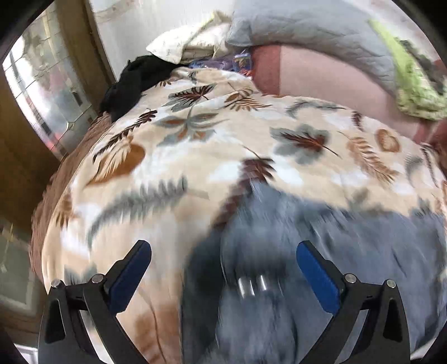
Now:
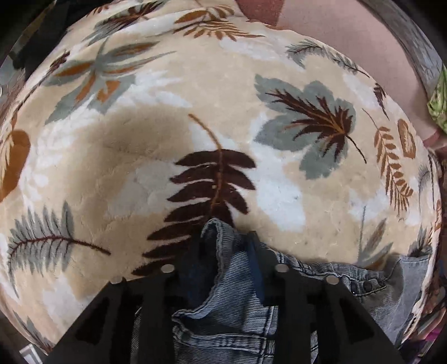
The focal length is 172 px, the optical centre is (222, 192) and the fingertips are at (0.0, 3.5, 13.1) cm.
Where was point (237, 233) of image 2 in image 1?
[271, 187]
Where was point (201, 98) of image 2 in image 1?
[246, 139]
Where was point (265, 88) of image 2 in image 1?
[274, 132]
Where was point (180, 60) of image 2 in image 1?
[233, 123]
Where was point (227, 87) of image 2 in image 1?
[257, 134]
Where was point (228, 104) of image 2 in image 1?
[259, 141]
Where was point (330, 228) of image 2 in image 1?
[319, 187]
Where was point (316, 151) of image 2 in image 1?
[304, 155]
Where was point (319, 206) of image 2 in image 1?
[310, 177]
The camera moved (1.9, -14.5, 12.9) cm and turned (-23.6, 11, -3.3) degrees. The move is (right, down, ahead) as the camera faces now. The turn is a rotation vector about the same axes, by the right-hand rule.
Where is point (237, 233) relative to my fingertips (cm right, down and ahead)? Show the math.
In image 1: (271, 187)
Lens distortion: small
Corrected for the turn = (271, 187) rotated by (23.6, -11, 3.3) degrees = (242, 115)
Shift in y = 115 - 233 = -118 px
Pixels from centre = 115 - 192 = -77 px
Depth = (focal length * move down - pixels from centre * move ahead) / shift = (172 * (-14.5) - (-77) * 12.9) / (-118) = (-2494 - (-993.3)) / (-118) = -1500.7 / (-118) = 12.7 cm
Right of the camera = (x - centre x) * depth / focal length = (237 - 222) * 12.7 / 172 = 1.1 cm
Down from the camera = (y - centre y) * depth / focal length = (233 - 192) * 12.7 / 172 = 3.0 cm
Offset = (right, down, depth) - fingertips = (1.1, 3.0, 12.7) - (0.0, 3.5, 13.1) = (1.1, -0.5, -0.4) cm
Is that point where the fingertips would close? yes
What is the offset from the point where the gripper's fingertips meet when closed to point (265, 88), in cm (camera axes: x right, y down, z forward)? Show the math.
In image 1: (274, 132)
Lens distortion: too large to triangulate
Estimated depth ≈ 15.0 cm
Right of the camera ≈ 4.4 cm
Down from the camera ≈ -10.8 cm
Offset = (right, down, depth) - fingertips = (4.4, -10.8, 15.0) - (0.0, 3.5, 13.1) = (4.4, -14.3, 1.9) cm
Is that point where the fingertips would close? no
